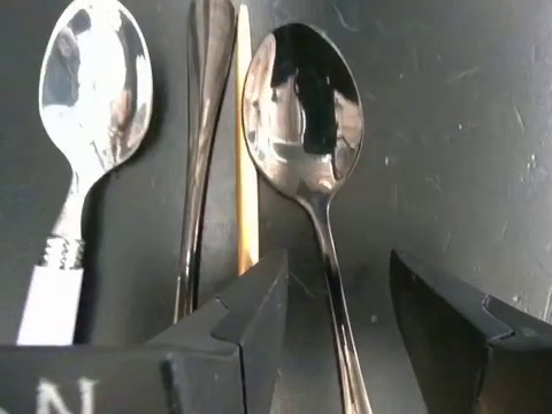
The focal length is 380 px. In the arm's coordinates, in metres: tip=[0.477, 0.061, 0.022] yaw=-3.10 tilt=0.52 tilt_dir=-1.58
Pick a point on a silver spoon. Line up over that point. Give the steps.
Silver spoon: at (96, 90)
Going straight down, the gripper lands at: (342, 267)
Error right in the picture ≈ -0.075 m
Error up in the picture ≈ 0.052 m
Picture right, in the arm's axes = (cos(yaw), sin(yaw)) = (cos(-3.10), sin(-3.10)) = (-0.999, -0.042)
Picture up, in the arm's axes = (-sin(yaw), cos(yaw)) = (0.042, -0.999)
Move = error right × picture right + error up × picture up = -0.075 × (-0.999, -0.042) + 0.052 × (0.042, -0.999) = (0.077, -0.049) m
Goal = tip + move = (0.477, 0.061) + (0.077, -0.049) = (0.554, 0.012) m
Length of the move = √(0.077² + (-0.049)²) = 0.091 m
Already lined up (within 0.02 m)? 0.091 ≥ 0.02, so no
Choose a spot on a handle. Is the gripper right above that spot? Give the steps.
Handle: at (351, 386)
Going straight down, the gripper lands at: (342, 267)
Error right in the picture ≈ 0.003 m
Error up in the picture ≈ -0.038 m
Picture right, in the arm's axes = (cos(yaw), sin(yaw)) = (cos(-3.10), sin(-3.10)) = (-0.999, -0.042)
Picture up, in the arm's axes = (-sin(yaw), cos(yaw)) = (0.042, -0.999)
Move = error right × picture right + error up × picture up = 0.003 × (-0.999, -0.042) + (-0.038) × (0.042, -0.999) = (-0.005, 0.038) m
Goal = tip + move = (0.477, 0.061) + (-0.005, 0.038) = (0.472, 0.099) m
Length of the move = √((-0.005)² + 0.038²) = 0.038 m
Lined up (within 0.02 m)? 0.038 ≥ 0.02, so no
